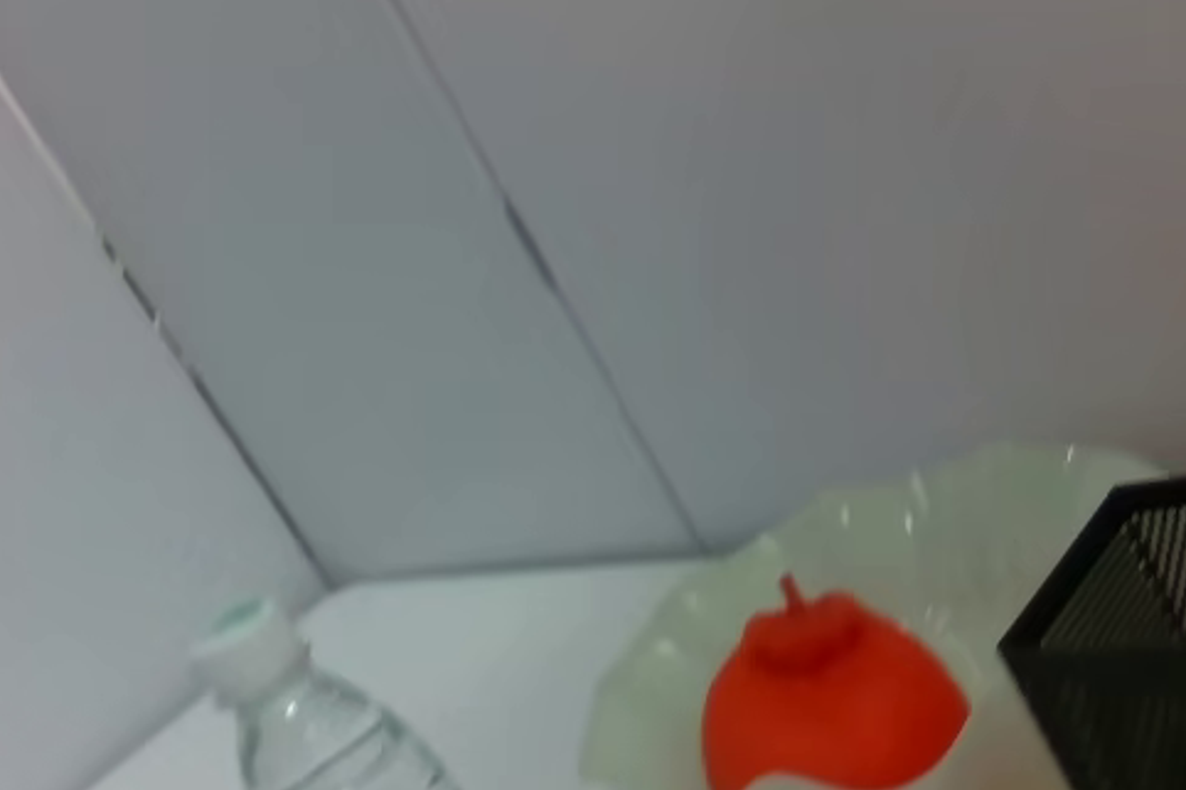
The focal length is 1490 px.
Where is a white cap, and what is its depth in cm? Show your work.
Pixel: (254, 648)
Edges: (205, 681), (288, 619)
Size in the image = sqrt((288 - 205)^2 + (681 - 619)^2) = 104 px
Actual size ≈ 3.0 cm
Distance = focal length * actual size / size in the image = 1490 * 3.0 / 104 = 43.0 cm
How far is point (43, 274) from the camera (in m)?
1.02
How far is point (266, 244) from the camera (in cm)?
90.9
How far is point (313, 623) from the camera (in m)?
1.05
